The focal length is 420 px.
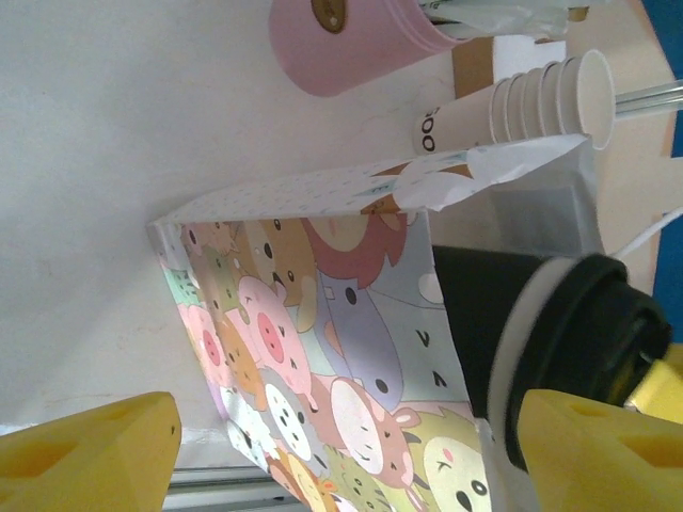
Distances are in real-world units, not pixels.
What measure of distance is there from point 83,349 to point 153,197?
0.118 meters

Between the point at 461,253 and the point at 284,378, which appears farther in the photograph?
the point at 284,378

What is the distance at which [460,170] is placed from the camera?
13.4 centimetres

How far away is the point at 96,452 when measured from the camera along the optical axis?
2.62 inches

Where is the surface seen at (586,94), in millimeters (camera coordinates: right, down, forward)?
(213, -141, 363)

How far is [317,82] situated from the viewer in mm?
384

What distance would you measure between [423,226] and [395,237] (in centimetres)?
1.0

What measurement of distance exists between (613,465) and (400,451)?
10.9 cm

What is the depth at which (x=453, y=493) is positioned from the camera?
0.147 m

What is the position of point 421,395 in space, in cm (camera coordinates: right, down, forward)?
(2.6, 4.6, 13.6)

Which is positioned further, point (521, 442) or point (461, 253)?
point (461, 253)

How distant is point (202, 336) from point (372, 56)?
250mm

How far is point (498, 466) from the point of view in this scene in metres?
0.140

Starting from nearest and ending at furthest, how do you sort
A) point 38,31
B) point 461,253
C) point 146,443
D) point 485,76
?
point 146,443 → point 461,253 → point 38,31 → point 485,76

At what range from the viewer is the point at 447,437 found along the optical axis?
13.7cm

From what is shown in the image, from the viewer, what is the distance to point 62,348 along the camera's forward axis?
28.2 cm

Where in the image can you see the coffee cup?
[554, 342]

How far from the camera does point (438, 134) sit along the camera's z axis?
0.473 meters
